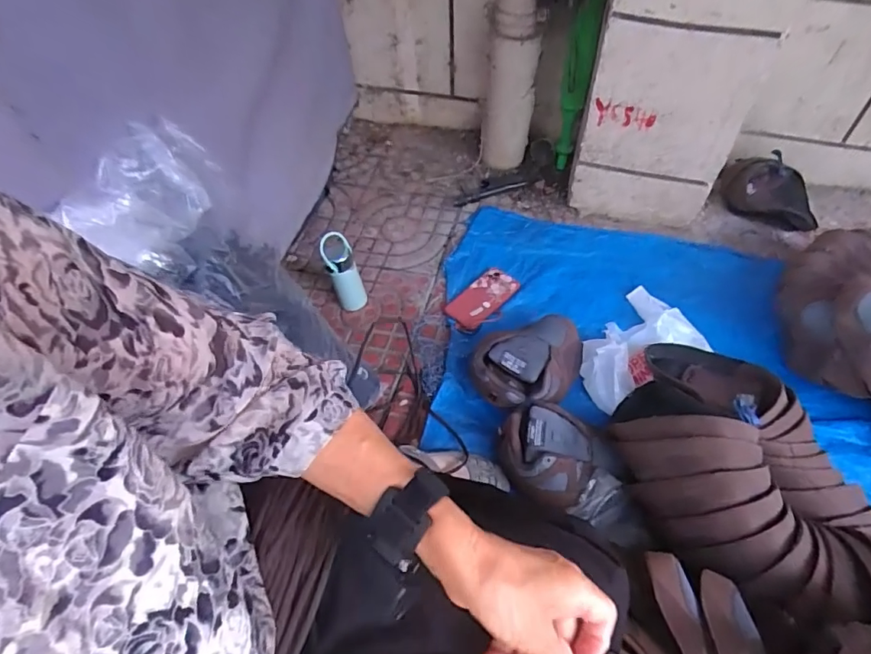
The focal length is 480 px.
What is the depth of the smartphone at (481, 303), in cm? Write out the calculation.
Edge pixels: (455, 324), (511, 276)
Real size across the view: about 15.4 cm
Apparent size = sqrt((511 - 455)^2 + (324 - 276)^2) = 74 px
Depth = focal length * real size / apparent size = 480 * 15.4 / 74 = 99.9 cm
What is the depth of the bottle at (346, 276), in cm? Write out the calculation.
Edge pixels: (328, 232), (359, 310)
Real size across the view: about 16.6 cm
Apparent size = sqrt((359 - 328)^2 + (310 - 232)^2) = 84 px
Depth = focal length * real size / apparent size = 480 * 16.6 / 84 = 94.9 cm
